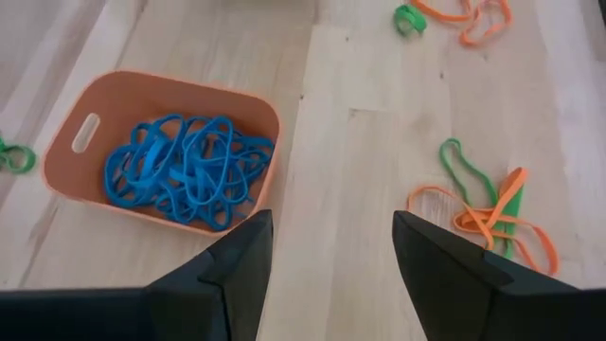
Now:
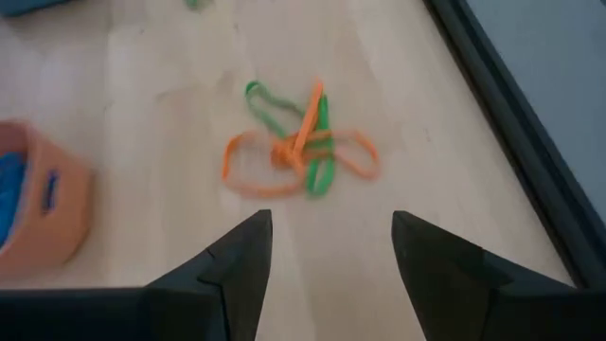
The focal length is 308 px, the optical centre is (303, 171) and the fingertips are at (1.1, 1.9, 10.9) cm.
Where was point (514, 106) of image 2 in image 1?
out of view
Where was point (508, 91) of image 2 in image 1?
out of view
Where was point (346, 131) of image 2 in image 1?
[530, 223]
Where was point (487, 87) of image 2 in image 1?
out of view
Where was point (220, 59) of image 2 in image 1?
[420, 100]
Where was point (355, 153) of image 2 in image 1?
[533, 247]
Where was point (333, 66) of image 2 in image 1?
[532, 156]
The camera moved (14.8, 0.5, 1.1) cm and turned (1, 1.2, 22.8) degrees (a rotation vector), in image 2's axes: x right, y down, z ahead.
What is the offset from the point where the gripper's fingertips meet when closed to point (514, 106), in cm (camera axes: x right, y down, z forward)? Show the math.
Same point in image 1: out of view, so can't triangulate
Depth by eye: about 20.7 cm
Right of the camera: about 14.4 cm
Down from the camera: about -4.4 cm
From the fingertips = (right, down, depth) - fingertips = (14.4, -4.4, 20.7) - (1.1, 1.9, 10.9) = (13.3, -6.3, 9.8) cm
Between the fingers? no
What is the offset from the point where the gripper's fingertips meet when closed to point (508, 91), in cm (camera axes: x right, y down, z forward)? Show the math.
Same point in image 1: out of view, so can't triangulate
Depth by eye: about 21.3 cm
Right of the camera: about 14.4 cm
Down from the camera: about -5.6 cm
From the fingertips = (right, down, depth) - fingertips = (14.4, -5.6, 21.3) - (1.1, 1.9, 10.9) = (13.3, -7.5, 10.4) cm
Between the fingers? no
